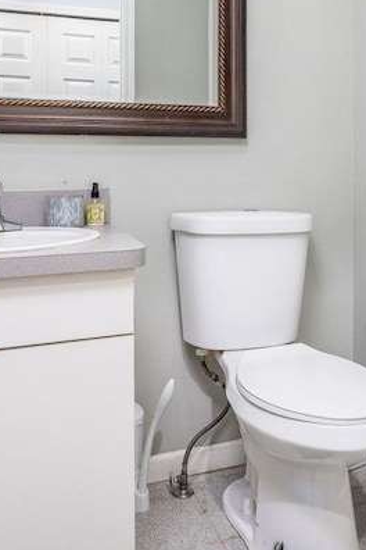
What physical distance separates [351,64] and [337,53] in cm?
7

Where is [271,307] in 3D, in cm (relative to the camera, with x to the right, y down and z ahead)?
(26, 9, 191)

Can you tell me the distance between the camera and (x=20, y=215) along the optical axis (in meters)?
1.85

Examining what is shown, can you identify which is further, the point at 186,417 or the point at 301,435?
the point at 186,417

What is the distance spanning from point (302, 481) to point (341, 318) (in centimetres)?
80

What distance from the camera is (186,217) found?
1.89 meters

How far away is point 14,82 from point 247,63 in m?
0.72

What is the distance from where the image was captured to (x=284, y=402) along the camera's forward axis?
60.0 inches

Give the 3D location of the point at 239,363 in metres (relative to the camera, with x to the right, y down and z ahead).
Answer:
(0.16, 0.23, 1.82)

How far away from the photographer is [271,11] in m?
2.01

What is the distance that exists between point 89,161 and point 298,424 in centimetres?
97

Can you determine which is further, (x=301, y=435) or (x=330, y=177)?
(x=330, y=177)

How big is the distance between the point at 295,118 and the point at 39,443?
126 cm

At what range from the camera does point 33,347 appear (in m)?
1.47

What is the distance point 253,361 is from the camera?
5.93 ft

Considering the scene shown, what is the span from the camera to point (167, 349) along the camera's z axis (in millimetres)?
2104

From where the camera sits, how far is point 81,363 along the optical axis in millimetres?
1499

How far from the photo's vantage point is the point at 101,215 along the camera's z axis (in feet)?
6.19

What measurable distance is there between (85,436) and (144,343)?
578 millimetres

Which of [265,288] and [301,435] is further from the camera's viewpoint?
[265,288]

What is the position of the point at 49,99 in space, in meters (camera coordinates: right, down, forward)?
(-0.38, -0.51, 1.86)
